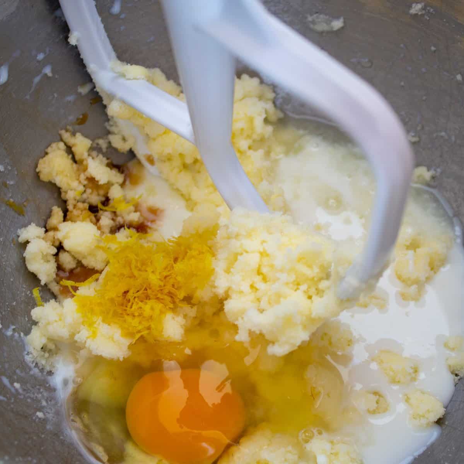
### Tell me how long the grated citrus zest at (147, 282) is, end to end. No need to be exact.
About 53 millimeters.

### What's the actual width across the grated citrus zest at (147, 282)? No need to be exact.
It measures about 38 millimeters.

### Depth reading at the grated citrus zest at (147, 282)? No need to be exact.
276 millimeters.

